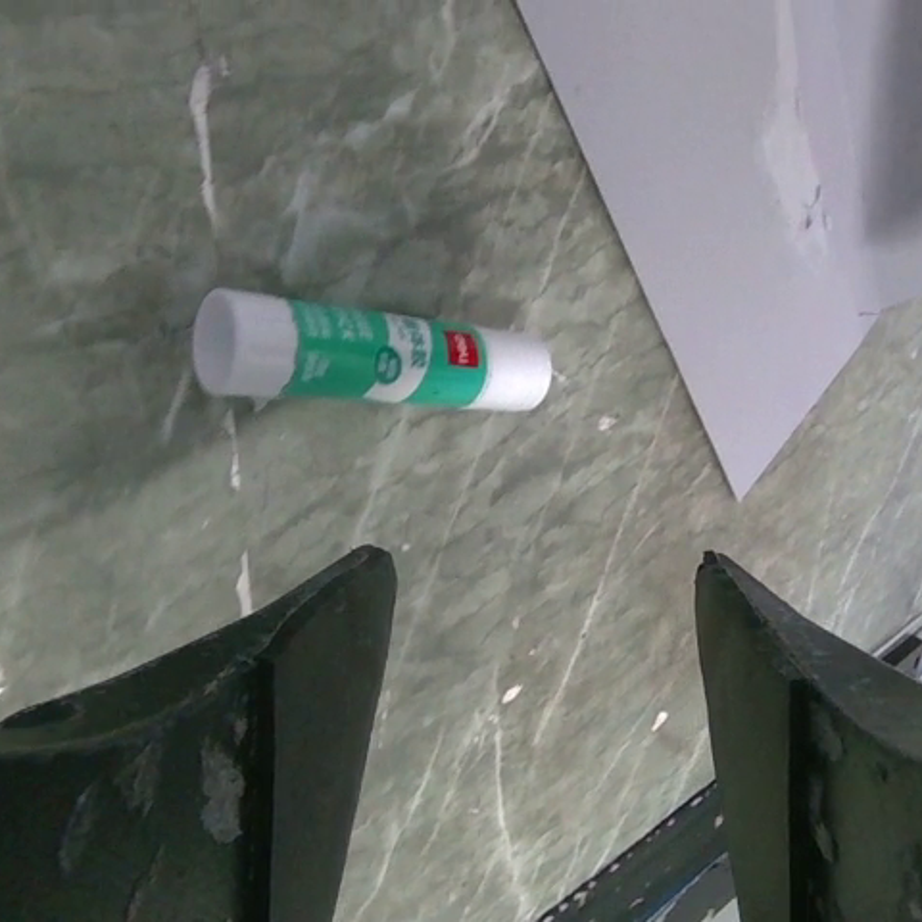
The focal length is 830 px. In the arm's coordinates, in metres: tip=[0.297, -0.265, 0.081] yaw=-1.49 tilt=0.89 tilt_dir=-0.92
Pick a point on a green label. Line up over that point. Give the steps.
Green label: at (377, 356)
Going straight down, the gripper lands at: (336, 448)
Offset right in the picture ≈ 0.001 m
Offset up in the picture ≈ 0.027 m
Picture right, in the arm's axes = (cos(yaw), sin(yaw)) = (cos(-1.49), sin(-1.49)) = (0.081, -0.997)
Picture up, in the arm's axes = (-sin(yaw), cos(yaw)) = (0.997, 0.081)
Move = offset right * picture right + offset up * picture up = 0.001 * (0.081, -0.997) + 0.027 * (0.997, 0.081) = (0.027, 0.001) m
Target = tip + move = (0.297, -0.265) + (0.027, 0.001) = (0.324, -0.264) m
Distance to move = sqrt(0.027^2 + 0.001^2) = 0.027 m
Lined up already (within 0.02 m)? 0.027 >= 0.02, so no
